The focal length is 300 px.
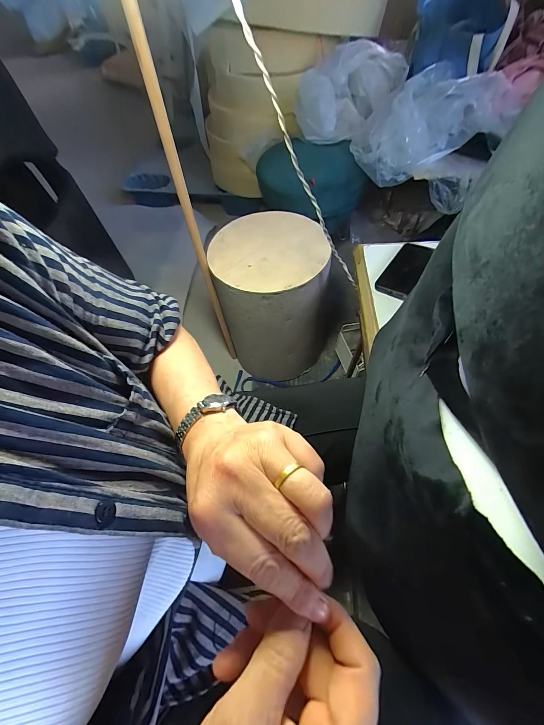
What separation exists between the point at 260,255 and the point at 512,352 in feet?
2.165

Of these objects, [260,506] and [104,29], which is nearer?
[260,506]

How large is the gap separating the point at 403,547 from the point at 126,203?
1.703 meters

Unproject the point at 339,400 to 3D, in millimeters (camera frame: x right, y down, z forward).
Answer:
(97, 54, 423)

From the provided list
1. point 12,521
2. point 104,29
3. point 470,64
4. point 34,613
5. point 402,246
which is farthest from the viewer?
point 104,29

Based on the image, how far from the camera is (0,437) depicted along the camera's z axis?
139 millimetres

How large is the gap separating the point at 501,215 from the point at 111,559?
0.953 feet

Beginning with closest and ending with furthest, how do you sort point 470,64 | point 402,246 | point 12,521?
point 12,521 → point 402,246 → point 470,64

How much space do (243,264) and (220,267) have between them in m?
0.057

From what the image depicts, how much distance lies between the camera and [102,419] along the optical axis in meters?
0.185

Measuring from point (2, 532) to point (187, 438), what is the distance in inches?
4.16

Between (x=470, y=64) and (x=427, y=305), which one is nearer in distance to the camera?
(x=427, y=305)

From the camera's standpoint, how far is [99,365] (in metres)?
0.199

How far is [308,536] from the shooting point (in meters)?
0.142

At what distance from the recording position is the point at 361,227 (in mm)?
1399

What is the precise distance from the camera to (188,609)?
0.311 metres

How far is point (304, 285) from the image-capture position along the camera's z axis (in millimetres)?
673

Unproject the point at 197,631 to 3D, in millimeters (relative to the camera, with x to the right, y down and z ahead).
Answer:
(-77, 277, 304)

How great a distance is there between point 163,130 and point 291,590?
0.525 metres

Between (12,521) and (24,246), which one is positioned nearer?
(12,521)

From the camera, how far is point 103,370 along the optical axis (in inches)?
7.88

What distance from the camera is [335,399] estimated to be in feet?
1.398

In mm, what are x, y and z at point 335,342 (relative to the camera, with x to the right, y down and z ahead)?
(231, -72, 1083)
